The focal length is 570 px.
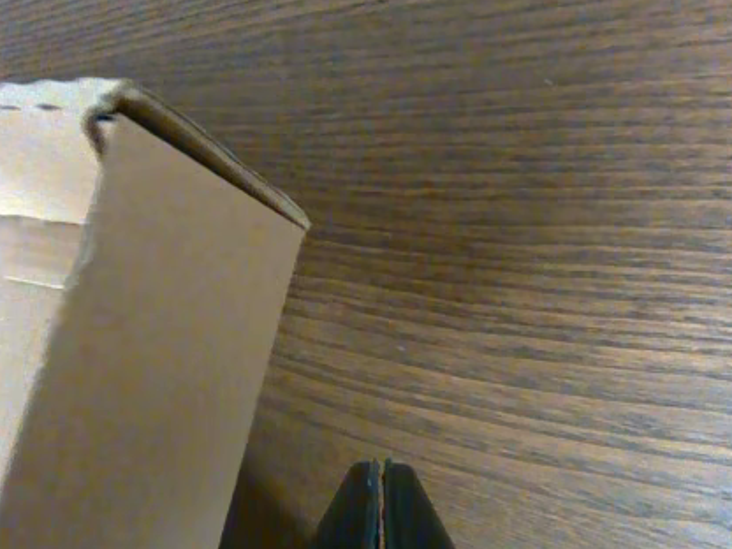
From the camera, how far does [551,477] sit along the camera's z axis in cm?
12.4

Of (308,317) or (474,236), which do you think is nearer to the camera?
(474,236)

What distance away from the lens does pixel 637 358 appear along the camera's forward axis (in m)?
0.11

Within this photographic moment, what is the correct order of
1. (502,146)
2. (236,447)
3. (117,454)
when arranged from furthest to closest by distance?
1. (502,146)
2. (236,447)
3. (117,454)

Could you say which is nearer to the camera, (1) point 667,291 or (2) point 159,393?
(2) point 159,393

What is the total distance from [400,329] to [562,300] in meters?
0.04

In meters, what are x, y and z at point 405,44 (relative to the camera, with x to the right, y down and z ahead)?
(0.009, -0.049, 0.123)

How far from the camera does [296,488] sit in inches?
6.60

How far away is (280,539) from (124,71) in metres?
0.15

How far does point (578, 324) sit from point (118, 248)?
0.09 metres

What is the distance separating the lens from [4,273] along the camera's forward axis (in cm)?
13.0

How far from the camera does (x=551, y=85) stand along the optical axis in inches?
4.26

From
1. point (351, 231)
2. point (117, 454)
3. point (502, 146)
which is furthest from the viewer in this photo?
point (351, 231)

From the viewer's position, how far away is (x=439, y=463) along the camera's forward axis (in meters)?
0.14

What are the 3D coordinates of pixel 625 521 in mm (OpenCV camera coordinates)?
(54, 52, 116)

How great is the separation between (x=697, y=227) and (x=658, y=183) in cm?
1.0

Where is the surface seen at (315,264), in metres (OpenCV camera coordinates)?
(-0.013, -0.002, 0.148)

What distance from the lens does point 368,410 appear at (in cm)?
14.8

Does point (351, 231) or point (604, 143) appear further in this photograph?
point (351, 231)

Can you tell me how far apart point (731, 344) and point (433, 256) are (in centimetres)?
6.0

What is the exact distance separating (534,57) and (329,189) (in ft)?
0.18

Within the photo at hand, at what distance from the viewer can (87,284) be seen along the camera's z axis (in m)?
0.06

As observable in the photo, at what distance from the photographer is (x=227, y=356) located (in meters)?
0.09
